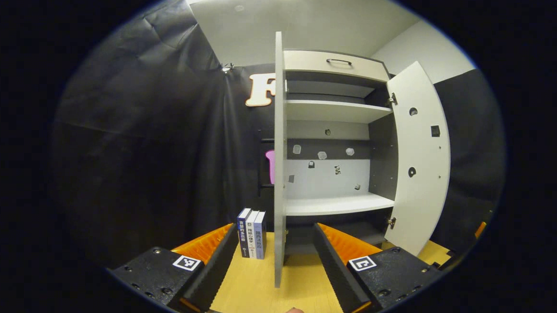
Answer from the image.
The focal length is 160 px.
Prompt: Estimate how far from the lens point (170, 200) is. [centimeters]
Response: Depth: 47.2 centimeters.

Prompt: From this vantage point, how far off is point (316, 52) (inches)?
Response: Somewhere near 18.1 inches.

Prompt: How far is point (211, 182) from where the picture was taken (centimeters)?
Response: About 81.2 centimeters.

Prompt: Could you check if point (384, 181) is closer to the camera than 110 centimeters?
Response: yes

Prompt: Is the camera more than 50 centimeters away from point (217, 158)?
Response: yes

